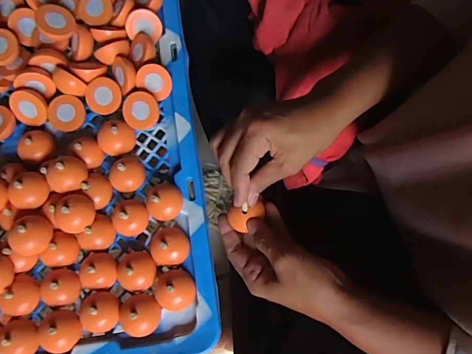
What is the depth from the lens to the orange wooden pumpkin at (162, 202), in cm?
39.0
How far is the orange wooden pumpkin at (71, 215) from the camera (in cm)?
38.4
